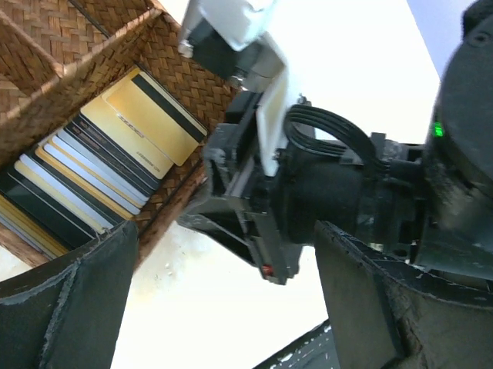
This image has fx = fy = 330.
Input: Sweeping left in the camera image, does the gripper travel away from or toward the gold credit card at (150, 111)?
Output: toward
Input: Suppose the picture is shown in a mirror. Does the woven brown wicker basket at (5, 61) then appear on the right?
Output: yes
